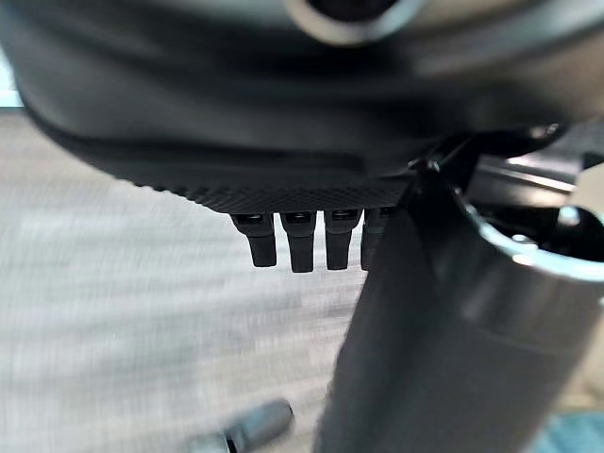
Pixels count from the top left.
Query: Can you tell if the spot at x=394, y=216 is more than 1.6 inches away from the camera?
Result: Yes
Query: which is nearer, the spot at x=212, y=379 or the spot at x=551, y=333
Result: spot at x=551, y=333
Query: Need the closer of the spot at x=291, y=230 and the spot at x=531, y=120 to the camera.
Result: spot at x=531, y=120
Query: If you measured straight from the spot at x=225, y=159 to the spot at x=212, y=379 with a ruler, what would you get (inches)? Leave out the unit.
Result: 23.6
Query: Depth reading at the spot at x=225, y=159 (inches)? Leave out the unit.
Result: 2.5
Query: Tell me how far into the scene the spot at x=240, y=172 sits, measured from the camera. (in inches) Leave out the unit.
Result: 2.7
Query: Checking: how far is the spot at x=394, y=216 from the spot at x=551, y=333 (inches)? Leave out the unit.
Result: 1.5
